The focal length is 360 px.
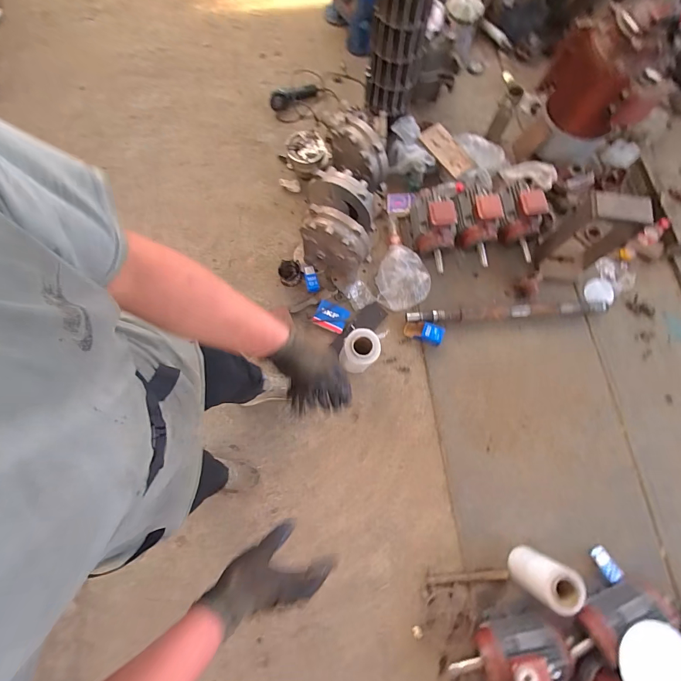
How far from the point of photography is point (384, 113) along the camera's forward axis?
5.543ft

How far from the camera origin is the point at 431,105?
6.213 feet

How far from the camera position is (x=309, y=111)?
1.806 meters

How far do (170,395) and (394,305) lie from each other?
1.246 meters

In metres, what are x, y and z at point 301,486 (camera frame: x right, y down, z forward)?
(-0.153, 0.575, 1.409)

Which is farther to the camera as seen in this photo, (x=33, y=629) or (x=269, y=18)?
(x=269, y=18)

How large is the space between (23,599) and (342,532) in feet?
4.214

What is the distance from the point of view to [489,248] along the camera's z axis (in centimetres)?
174.4

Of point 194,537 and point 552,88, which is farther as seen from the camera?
point 552,88

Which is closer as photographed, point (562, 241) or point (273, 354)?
point (273, 354)

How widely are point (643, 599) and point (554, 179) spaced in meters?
1.726

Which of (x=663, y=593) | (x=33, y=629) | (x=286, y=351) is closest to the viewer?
(x=33, y=629)

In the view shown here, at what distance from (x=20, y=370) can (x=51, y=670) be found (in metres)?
1.690

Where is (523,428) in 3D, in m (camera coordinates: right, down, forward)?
(0.752, 0.363, 1.476)

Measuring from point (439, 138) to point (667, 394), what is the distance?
152.8 centimetres

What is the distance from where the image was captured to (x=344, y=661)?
1.261 m

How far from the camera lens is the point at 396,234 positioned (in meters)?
1.649

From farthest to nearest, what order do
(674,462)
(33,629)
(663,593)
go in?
(674,462), (663,593), (33,629)

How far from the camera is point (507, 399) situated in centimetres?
151.7

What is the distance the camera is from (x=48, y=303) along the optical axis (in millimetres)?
271

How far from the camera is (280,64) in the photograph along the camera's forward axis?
1.906 m

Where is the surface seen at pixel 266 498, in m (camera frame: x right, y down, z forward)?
(-0.283, 0.608, 1.380)

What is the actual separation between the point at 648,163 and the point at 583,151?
431mm
